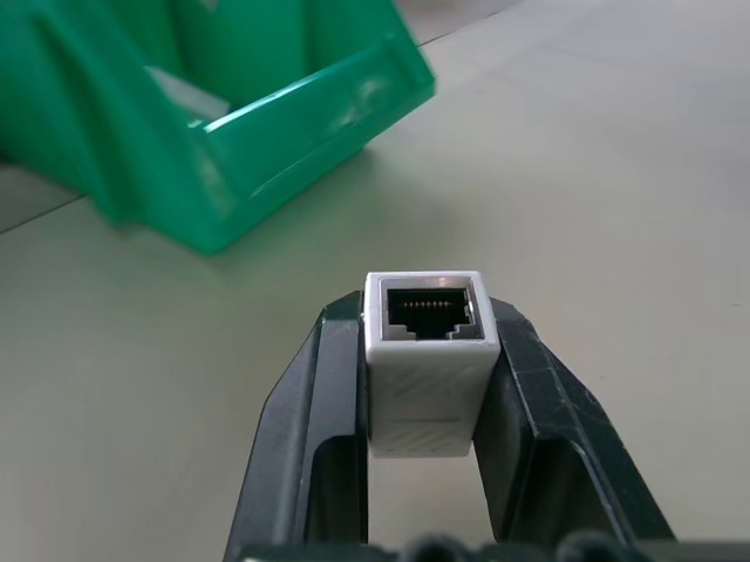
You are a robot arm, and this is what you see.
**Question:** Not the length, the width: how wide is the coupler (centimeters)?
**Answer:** about 2.0 cm

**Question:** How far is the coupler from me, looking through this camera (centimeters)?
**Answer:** about 6.8 cm

